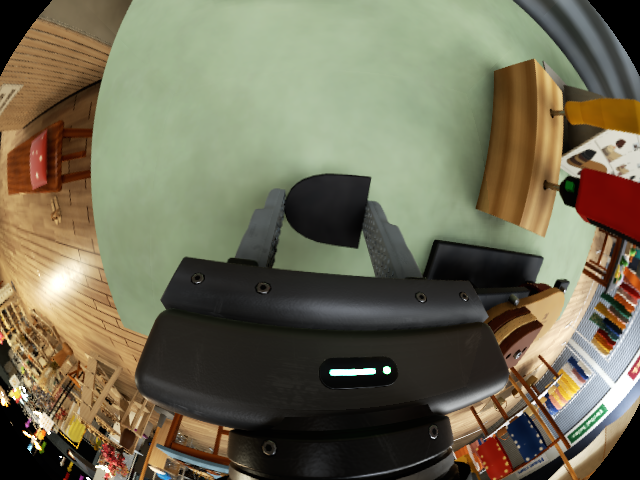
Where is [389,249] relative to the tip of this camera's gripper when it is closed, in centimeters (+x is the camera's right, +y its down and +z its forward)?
(3.2, 2.8, -4.5)

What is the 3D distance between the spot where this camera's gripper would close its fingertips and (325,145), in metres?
0.07

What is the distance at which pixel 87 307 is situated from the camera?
3.844 ft

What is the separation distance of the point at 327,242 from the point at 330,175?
0.153 feet

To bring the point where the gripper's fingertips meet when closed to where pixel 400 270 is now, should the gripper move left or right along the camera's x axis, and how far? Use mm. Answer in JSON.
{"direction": "right", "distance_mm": 34}

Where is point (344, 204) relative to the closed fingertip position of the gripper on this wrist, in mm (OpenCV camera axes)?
(13, -1, -6)

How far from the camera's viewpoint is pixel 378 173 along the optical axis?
0.19m

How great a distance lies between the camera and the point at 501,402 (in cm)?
191.4

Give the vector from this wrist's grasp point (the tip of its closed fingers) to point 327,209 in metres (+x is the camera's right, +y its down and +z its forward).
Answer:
(0.002, 0.003, -0.006)

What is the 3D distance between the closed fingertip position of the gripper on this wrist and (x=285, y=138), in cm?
7.8

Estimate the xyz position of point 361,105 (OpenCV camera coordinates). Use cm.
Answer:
(3.8, -12.2, 16.8)

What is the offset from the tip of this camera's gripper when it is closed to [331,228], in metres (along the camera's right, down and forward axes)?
(0.005, 0.015, -0.001)

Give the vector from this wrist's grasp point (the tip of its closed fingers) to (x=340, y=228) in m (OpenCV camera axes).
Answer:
(0.011, 0.015, -0.001)

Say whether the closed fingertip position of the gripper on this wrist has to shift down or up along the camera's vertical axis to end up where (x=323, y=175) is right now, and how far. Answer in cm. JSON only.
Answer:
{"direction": "up", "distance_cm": 1.9}

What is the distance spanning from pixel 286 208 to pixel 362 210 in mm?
52

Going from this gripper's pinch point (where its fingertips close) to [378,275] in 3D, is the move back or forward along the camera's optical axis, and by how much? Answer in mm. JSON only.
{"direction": "back", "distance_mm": 38}

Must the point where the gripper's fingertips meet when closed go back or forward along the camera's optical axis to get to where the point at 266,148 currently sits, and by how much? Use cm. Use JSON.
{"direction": "forward", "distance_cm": 2.5}

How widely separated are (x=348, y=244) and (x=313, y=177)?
0.175 ft

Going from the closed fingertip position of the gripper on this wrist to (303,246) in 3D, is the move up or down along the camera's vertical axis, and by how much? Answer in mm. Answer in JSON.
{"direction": "down", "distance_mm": 30}

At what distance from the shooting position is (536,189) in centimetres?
13.2
